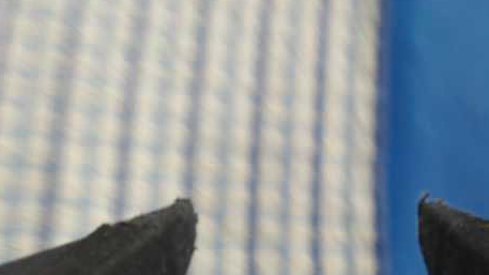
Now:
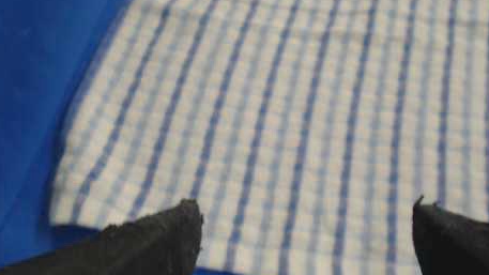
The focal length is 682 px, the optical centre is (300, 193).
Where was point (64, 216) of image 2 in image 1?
out of view
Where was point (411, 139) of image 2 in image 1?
[211, 144]
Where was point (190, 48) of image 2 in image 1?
out of view
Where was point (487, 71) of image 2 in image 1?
[321, 21]
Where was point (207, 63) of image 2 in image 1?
out of view
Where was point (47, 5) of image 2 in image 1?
out of view
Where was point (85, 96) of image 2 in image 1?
out of view
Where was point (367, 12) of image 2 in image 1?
out of view
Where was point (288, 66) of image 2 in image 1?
[28, 17]
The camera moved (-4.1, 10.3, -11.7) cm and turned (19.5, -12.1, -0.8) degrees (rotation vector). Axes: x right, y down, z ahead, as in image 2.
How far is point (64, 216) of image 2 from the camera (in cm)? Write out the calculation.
Match in image 1: out of view, so can't triangulate
Estimated depth ~ 33.9 cm
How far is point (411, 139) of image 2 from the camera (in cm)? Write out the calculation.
Match in image 1: (211, 144)
Lens distortion: small
With the camera's turn undone = (211, 144) rotated by (-19.5, 12.1, 0.8) degrees = (356, 381)
Parallax in y = 381 - 139 = 242 px
Pixels from centre = 381 - 193 = 188 px
Depth = (focal length * move down - pixels from centre * move ahead) / parallax = (682 * 10.3 - 188 * (-11.7)) / 242 = (7024.6 - (-2199.6)) / 242 = 9224.2 / 242 = 38.1 cm
